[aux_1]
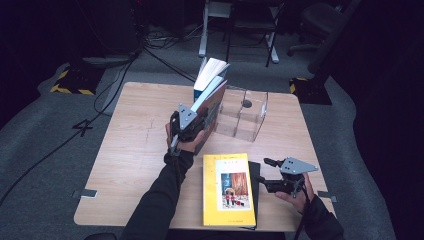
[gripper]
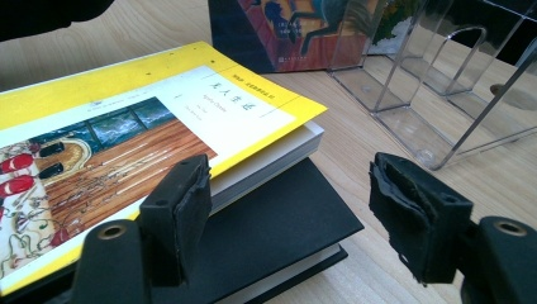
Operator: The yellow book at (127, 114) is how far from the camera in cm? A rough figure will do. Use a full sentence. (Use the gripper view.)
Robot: Looking through the camera, the yellow book at (127, 114) is about 16 cm away.
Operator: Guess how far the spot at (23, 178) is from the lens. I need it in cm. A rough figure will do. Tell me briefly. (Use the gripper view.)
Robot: The depth at the spot at (23, 178) is 13 cm.
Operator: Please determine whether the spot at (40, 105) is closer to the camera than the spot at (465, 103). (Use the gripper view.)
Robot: yes
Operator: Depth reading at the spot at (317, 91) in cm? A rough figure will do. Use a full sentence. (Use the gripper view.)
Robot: From where the picture was taken, the spot at (317, 91) is about 29 cm away.
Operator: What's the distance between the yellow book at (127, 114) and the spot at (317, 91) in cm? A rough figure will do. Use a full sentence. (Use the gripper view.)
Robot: Between the yellow book at (127, 114) and the spot at (317, 91), the distance is 19 cm.
